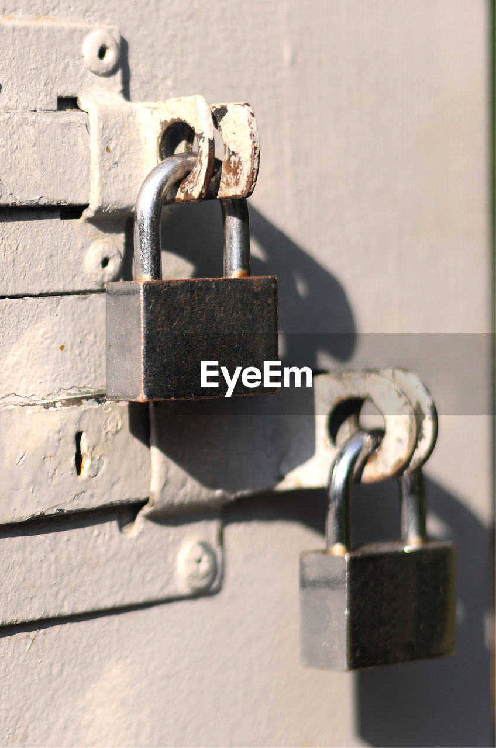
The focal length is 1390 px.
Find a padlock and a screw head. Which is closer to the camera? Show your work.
Padlock: at (187, 310), depth ≈ 41.3 cm
Screw head: at (197, 565), depth ≈ 46.8 cm
Depths: 41.3 < 46.8
Closer: padlock
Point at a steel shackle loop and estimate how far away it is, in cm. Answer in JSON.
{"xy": [154, 222], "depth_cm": 41.4}
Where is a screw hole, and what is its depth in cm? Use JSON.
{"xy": [78, 453], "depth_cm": 43.8}
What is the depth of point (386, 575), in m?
0.45
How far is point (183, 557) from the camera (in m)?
0.47
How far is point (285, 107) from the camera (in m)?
0.48
